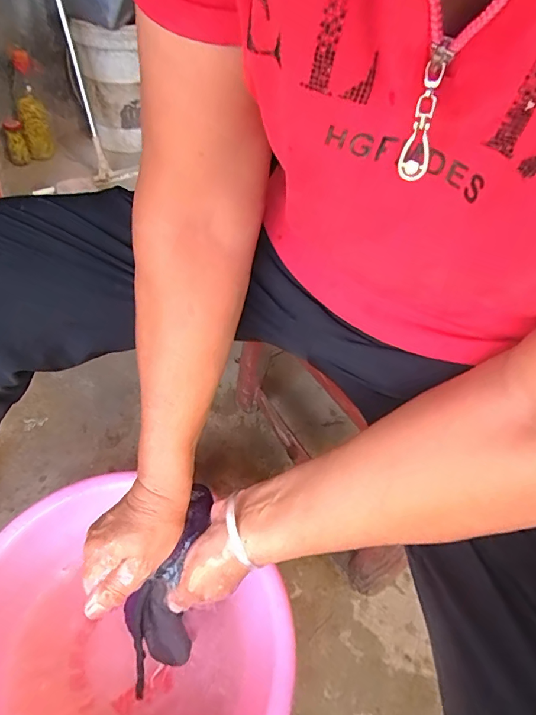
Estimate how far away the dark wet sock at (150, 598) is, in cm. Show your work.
Endpoints: (200, 484), (137, 698)
Physical size ~ 22.6 cm
Size in pixels = sqrt((200 - 137)**2 + (698 - 484)**2) = 223 px
Focal length ~ 460 px
Distance = focal length * physical size / size in pixels = 460 * 22.6 / 223 = 46.6 cm
